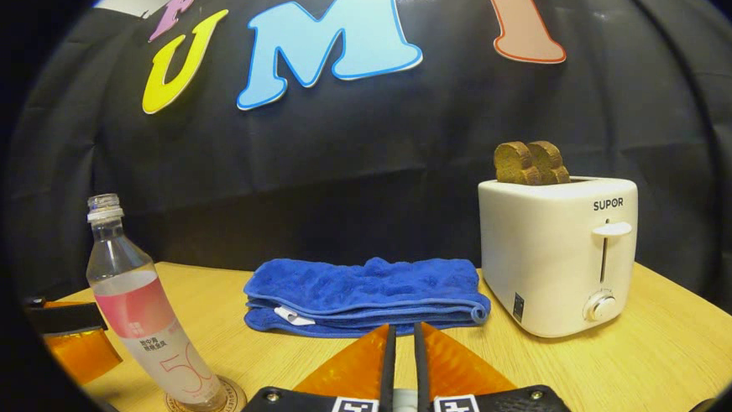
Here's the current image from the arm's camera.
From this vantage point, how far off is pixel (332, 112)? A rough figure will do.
0.41 meters.

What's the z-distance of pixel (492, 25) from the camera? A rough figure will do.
0.35 meters.

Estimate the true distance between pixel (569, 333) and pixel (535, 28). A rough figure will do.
0.57 meters.

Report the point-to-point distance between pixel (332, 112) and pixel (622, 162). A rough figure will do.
0.53 meters.

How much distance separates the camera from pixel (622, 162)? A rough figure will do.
0.31 meters.

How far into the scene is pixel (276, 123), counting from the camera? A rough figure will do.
0.44 meters.

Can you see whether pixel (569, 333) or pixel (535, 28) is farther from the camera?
Pixel (535, 28).

